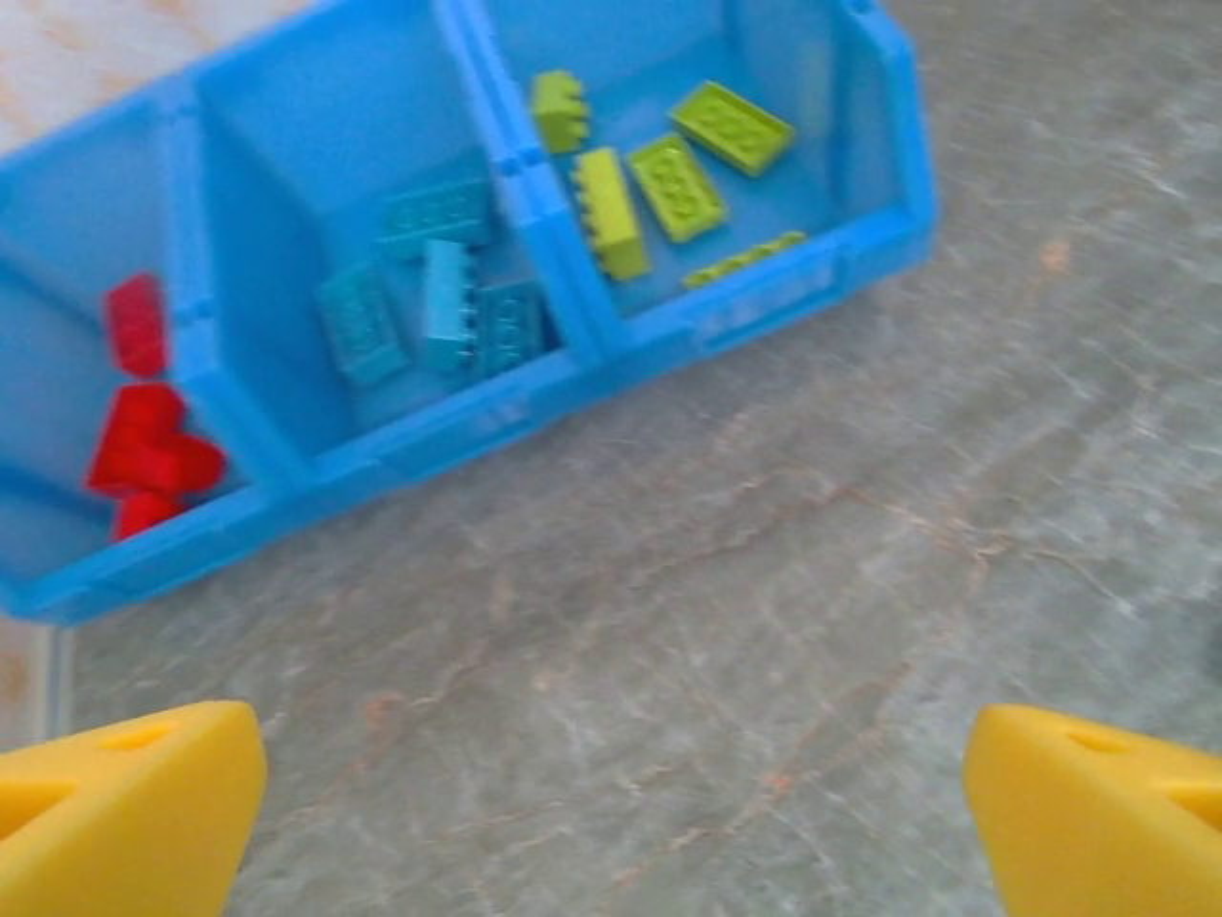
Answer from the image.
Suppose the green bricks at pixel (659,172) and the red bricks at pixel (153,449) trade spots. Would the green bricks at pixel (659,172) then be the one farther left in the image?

yes

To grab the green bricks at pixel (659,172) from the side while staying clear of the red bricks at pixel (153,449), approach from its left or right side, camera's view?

right

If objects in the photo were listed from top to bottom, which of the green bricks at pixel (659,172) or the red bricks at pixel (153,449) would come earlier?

the green bricks

